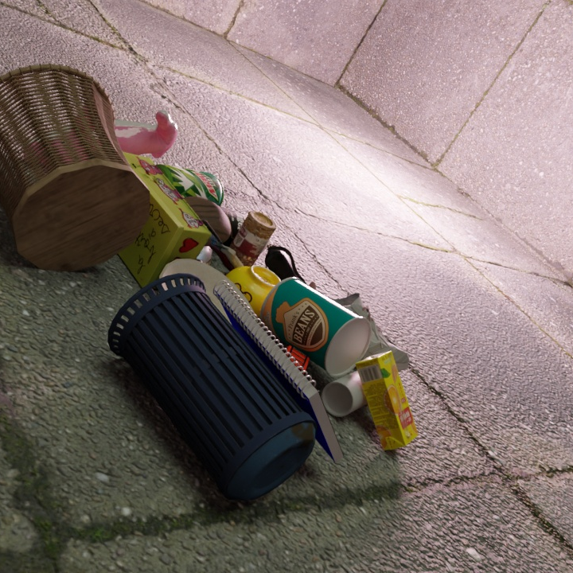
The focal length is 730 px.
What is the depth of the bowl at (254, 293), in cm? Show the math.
Edges: (226, 273), (259, 315)
Actual size ≈ 8.7 cm
Size in pixels = √((259 − 226)² + (315 − 273)²) = 53 px
Depth = focal length × actual size / size in pixels = 730 × 8.7 / 53 = 119.8 cm
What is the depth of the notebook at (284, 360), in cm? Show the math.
Edges: (217, 283), (341, 452)
Actual size ≈ 26.2 cm
Size in pixels = √((341 − 217)² + (452 − 283)²) = 210 px
Depth = focal length × actual size / size in pixels = 730 × 26.2 / 210 = 91.1 cm
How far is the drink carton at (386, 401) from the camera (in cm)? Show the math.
Edges: (373, 355), (401, 447)
Actual size ≈ 14.2 cm
Size in pixels = √((401 − 373)² + (447 − 355)²) = 96 px
Depth = focal length × actual size / size in pixels = 730 × 14.2 / 96 = 108.0 cm
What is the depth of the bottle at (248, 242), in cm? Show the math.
Edges: (267, 216), (237, 257)
Actual size ≈ 9.1 cm
Size in pixels = √((267 − 237)² + (257 − 216)²) = 51 px
Depth = focal length × actual size / size in pixels = 730 × 9.1 / 51 = 130.3 cm
